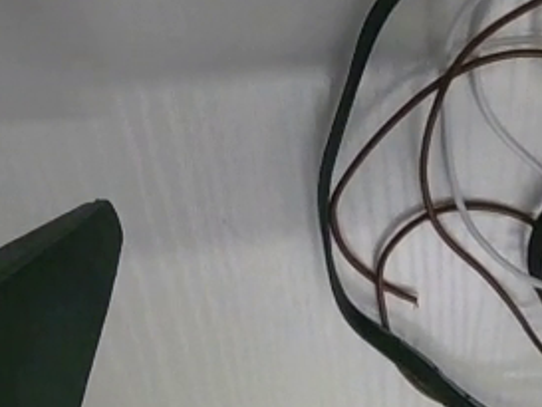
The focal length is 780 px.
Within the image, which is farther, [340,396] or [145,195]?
[340,396]

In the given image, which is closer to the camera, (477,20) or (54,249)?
(54,249)

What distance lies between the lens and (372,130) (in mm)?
177

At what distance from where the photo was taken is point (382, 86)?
170mm

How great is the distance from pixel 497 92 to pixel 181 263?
0.286 feet

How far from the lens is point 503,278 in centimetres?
20.6

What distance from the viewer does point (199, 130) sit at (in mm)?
175

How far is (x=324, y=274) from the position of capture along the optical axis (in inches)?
7.96

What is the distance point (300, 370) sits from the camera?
0.729 feet

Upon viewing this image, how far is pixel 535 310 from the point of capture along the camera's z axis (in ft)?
0.70

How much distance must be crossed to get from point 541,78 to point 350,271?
6.9 cm

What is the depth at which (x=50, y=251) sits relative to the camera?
122mm

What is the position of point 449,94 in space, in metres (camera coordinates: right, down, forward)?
(0.039, -0.024, 0.172)

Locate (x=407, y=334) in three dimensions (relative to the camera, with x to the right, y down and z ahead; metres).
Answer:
(0.037, 0.036, 0.216)

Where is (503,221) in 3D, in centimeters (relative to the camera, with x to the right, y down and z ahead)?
(5.8, 0.5, 19.4)

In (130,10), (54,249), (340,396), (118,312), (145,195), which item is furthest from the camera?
(340,396)

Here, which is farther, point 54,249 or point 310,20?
point 310,20

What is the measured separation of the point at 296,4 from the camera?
0.16 m

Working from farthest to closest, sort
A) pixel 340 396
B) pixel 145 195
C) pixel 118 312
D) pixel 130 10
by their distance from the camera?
pixel 340 396 > pixel 118 312 > pixel 145 195 > pixel 130 10

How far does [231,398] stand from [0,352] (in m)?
0.13

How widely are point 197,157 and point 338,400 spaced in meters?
0.09

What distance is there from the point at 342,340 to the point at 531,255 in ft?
0.18

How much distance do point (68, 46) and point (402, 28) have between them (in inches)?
2.74
